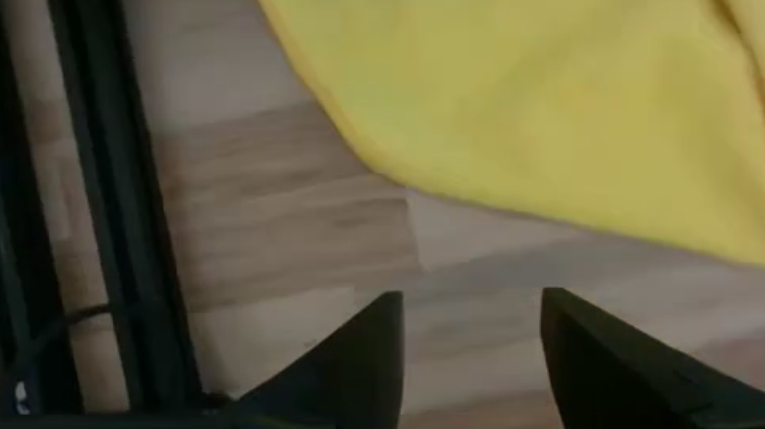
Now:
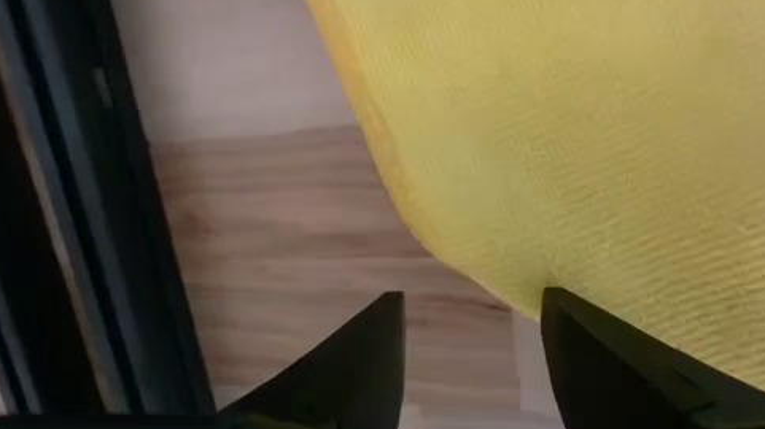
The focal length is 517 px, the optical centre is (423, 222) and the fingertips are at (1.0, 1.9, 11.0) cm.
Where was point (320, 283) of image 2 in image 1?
[277, 210]
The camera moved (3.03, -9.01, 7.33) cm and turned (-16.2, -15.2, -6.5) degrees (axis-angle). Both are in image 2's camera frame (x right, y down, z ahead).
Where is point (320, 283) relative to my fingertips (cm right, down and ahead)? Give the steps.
Match in image 1: (277, 210)
Lens distortion: small
With the camera's turn undone = (277, 210) rotated by (16.2, 15.2, 6.5) degrees = (426, 52)
Disparity in y = 52 − 283 = -231 px
Pixels from centre = 52 − 222 = -170 px
Depth = (focal length × move down − pixels from centre × move ahead) / disparity = (517 × (-9.01) − (-170) × 7.33) / (-231) = (-4658.17 − (-1246.1)) / (-231) = -3412.07 / (-231) = 14.8 cm
Right of the camera = (x − centre x) × depth / focal length = (320 − 423) × 14.8 / 517 = -2.9 cm
Down from the camera = (y − centre y) × depth / focal length = (283 − 222) × 14.8 / 517 = 1.7 cm
From the fingertips = (right, down, depth) − fingertips = (-2.9, 1.7, 14.8) − (1.0, 1.9, 11.0) = (-3.9, -0.2, 3.8) cm
Is that point where the fingertips would close? no
